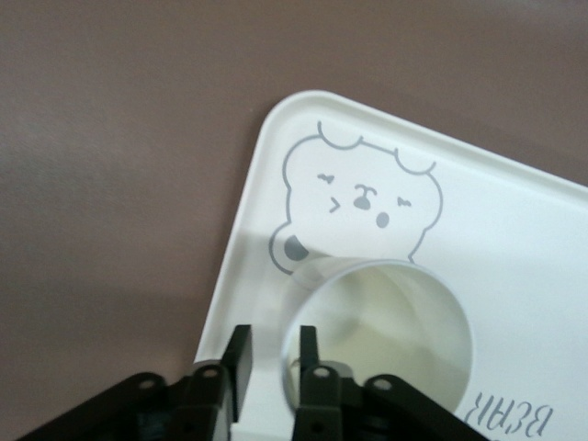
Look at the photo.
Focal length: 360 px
how far sideways is the tray at [350, 179] from the tool tip
Answer in millimetres.
42 millimeters to the right
Estimate the vertical offset, in the gripper frame, from the end-effector axis to the tray at [350, 179]. Answer in millimetres.
84 millimeters up
Give the along-axis distance from the fingertip plane to the tray at [350, 179]. Answer in millimetres.
53 millimeters
